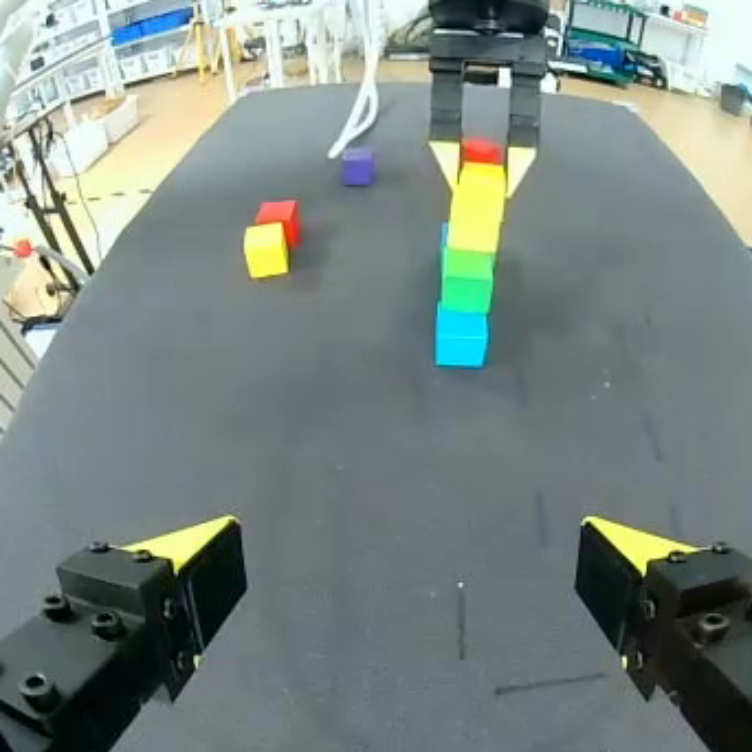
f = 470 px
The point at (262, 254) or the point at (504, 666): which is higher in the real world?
the point at (262, 254)
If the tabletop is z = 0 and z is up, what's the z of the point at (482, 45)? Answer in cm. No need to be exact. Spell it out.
seventeen centimetres
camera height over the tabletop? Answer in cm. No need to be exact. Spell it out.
twenty-three centimetres
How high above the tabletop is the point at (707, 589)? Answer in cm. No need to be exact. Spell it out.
seventeen centimetres
